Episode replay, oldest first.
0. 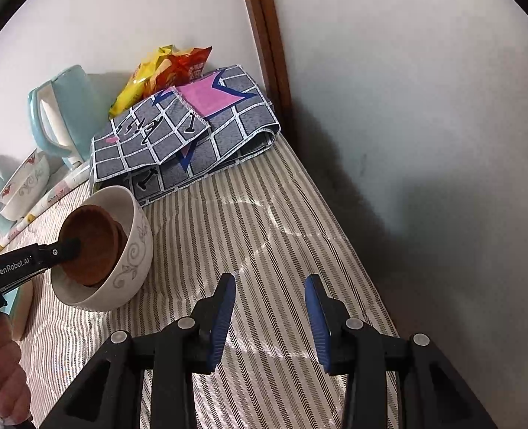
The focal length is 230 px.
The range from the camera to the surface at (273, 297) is 163 millimetres.
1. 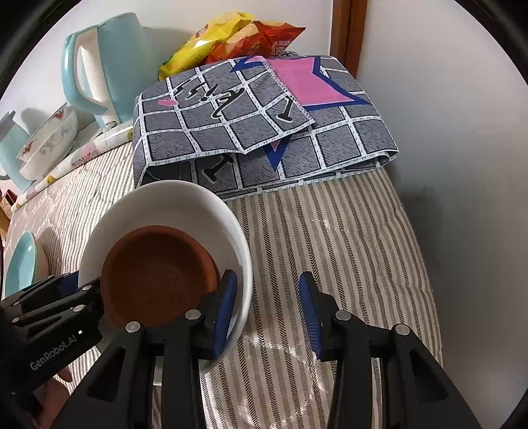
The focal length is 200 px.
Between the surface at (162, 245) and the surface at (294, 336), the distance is 107 millimetres.
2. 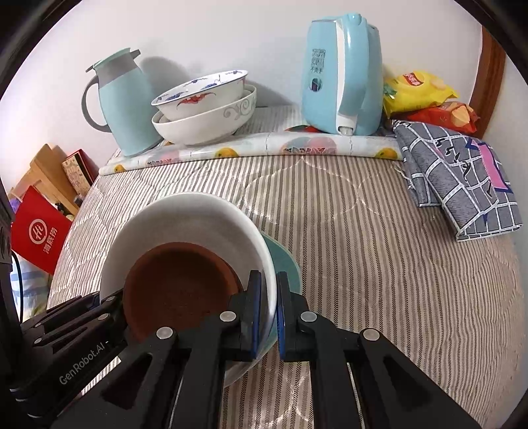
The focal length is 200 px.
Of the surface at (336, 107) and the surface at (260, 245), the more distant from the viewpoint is the surface at (336, 107).
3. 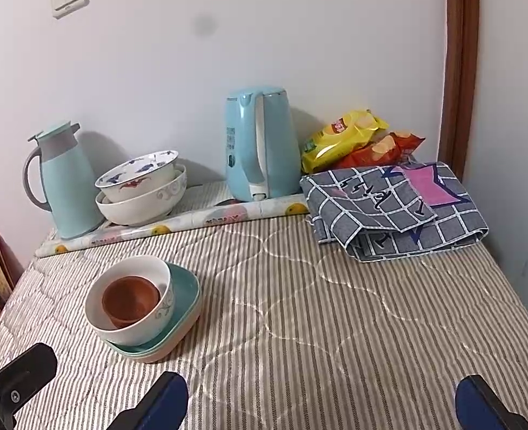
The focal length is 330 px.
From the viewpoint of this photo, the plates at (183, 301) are 383 millimetres away.
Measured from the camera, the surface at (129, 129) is 697 millimetres away.
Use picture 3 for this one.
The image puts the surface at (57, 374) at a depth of 366 millimetres.
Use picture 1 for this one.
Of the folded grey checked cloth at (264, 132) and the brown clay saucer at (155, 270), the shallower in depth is the brown clay saucer.
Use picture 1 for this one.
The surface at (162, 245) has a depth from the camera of 110 millimetres.
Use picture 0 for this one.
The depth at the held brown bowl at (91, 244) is 158 millimetres.
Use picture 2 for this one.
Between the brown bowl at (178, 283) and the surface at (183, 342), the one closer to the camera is the surface at (183, 342).
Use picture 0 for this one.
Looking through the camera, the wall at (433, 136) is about 165 millimetres away.
